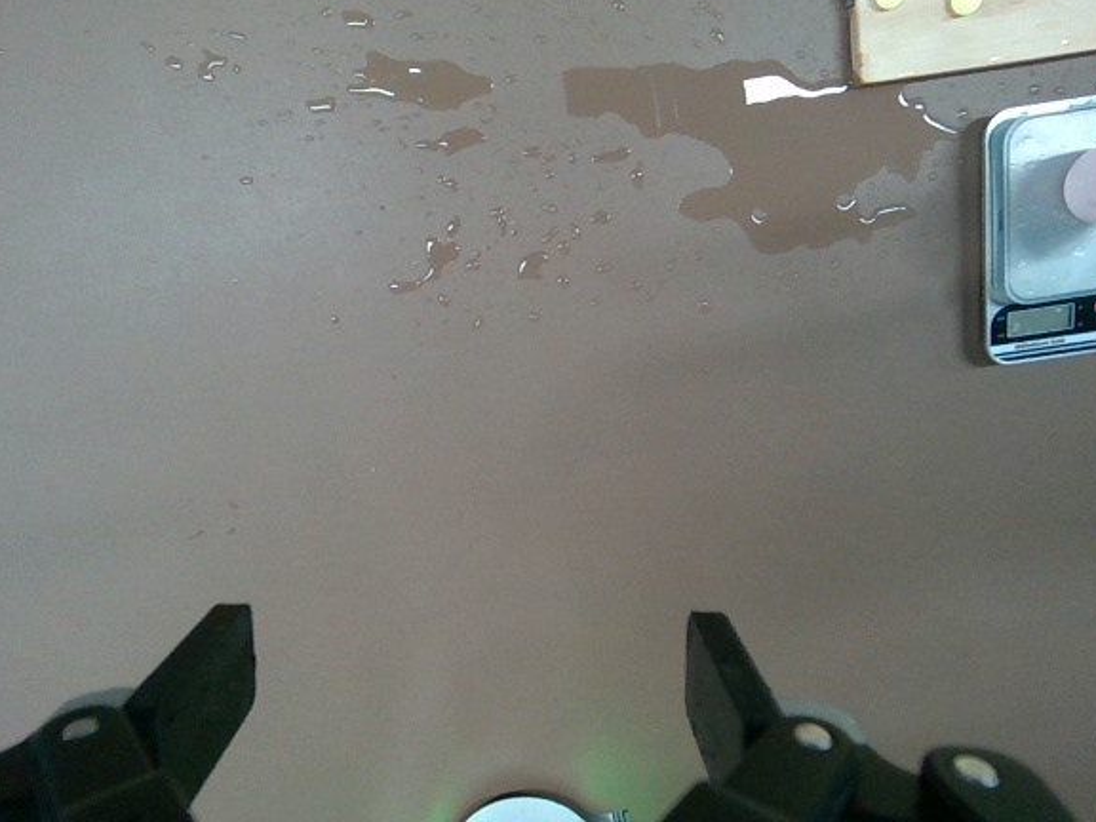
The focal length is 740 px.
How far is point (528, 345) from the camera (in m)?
0.61
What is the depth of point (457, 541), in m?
0.65
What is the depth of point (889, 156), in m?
0.58
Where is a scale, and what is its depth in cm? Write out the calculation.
Position in the image: (1051, 261)
Edges: (1052, 101), (1052, 356)
Apparent span = 356 - 101 = 255 px
True span: about 20.1 cm
Distance = focal length * true span / apparent span = 740 * 20.1 / 255 = 58.3 cm
